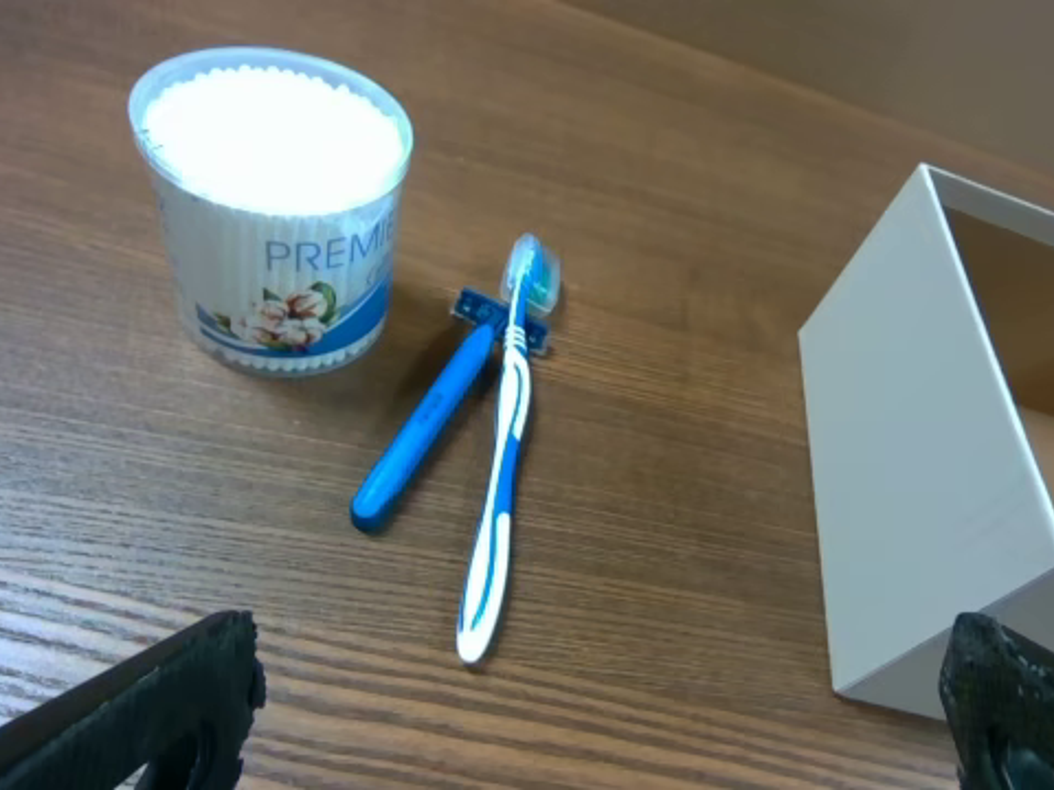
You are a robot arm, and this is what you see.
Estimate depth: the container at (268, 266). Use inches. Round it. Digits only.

9

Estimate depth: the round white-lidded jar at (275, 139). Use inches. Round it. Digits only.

9

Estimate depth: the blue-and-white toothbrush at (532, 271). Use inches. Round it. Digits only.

12

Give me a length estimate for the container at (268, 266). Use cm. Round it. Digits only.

11

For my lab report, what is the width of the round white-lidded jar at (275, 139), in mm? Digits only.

73

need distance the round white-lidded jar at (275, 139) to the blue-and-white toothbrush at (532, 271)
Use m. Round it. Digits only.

0.11

